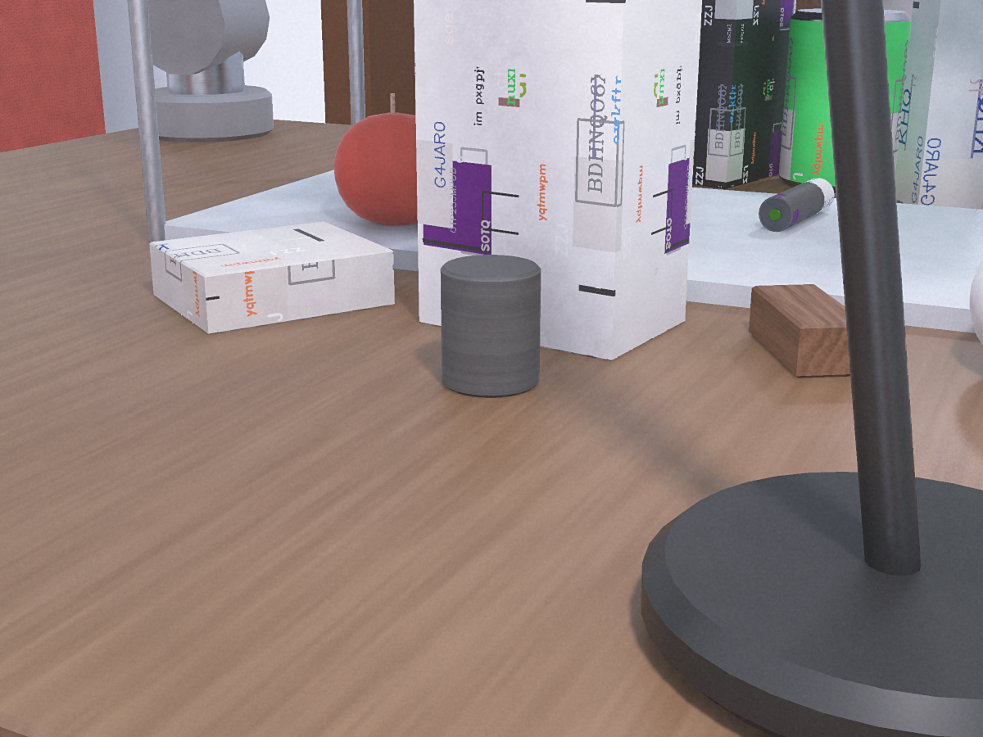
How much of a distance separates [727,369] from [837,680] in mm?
238

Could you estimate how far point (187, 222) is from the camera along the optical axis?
2.187ft

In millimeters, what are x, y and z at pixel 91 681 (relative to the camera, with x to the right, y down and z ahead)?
(-86, 67, 269)

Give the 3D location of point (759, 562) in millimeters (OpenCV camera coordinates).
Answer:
(60, 44, 283)

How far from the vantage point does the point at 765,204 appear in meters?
0.645

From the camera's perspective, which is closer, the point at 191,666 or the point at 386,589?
the point at 191,666

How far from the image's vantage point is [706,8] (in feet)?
2.594

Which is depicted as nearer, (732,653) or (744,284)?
(732,653)

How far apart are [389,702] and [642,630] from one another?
0.063 m

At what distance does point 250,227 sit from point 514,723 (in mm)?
446

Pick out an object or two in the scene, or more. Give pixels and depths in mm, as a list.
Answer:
- box (271, 276): 514 mm
- battery (795, 205): 644 mm

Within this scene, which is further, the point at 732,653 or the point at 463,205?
the point at 463,205

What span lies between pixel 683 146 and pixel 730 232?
0.161 m

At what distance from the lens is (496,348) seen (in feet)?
1.414

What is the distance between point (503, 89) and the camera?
0.470m

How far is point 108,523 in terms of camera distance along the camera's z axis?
342mm

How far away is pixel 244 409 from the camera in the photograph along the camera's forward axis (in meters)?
0.426

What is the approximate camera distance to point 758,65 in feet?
2.660
